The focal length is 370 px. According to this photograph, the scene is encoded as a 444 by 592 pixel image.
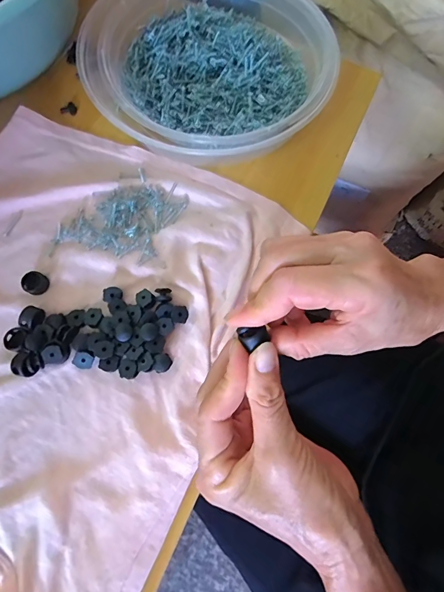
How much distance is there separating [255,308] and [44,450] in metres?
0.185

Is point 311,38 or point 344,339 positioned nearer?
point 344,339

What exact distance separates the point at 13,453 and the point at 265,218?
254 millimetres

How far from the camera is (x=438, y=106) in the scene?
1.539 ft

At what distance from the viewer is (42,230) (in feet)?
1.004

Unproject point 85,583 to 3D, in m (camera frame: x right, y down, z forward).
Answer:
(-0.082, 0.175, 0.241)

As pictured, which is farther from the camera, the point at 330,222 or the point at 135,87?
the point at 330,222

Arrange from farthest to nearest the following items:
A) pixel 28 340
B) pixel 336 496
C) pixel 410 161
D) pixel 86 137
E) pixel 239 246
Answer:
pixel 410 161, pixel 86 137, pixel 239 246, pixel 28 340, pixel 336 496

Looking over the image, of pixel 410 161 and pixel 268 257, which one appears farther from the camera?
pixel 410 161

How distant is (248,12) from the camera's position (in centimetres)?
36.2

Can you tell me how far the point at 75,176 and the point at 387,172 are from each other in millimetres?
464

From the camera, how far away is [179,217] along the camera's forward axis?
312 mm

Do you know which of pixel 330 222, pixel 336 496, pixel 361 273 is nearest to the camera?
pixel 361 273

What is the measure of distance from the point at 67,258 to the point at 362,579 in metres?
0.286

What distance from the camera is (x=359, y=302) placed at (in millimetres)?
180

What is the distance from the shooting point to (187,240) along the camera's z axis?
0.303m

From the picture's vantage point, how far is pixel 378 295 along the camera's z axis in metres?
0.177

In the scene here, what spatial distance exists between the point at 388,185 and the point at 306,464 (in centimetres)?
53.0

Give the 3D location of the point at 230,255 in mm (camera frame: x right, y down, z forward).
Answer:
(8, -35, 301)

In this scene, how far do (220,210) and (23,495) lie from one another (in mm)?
247

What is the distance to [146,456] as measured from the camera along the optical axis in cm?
25.7

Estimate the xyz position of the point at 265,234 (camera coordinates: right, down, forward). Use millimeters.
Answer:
(37, -53, 306)

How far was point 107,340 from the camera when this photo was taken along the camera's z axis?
0.275 m
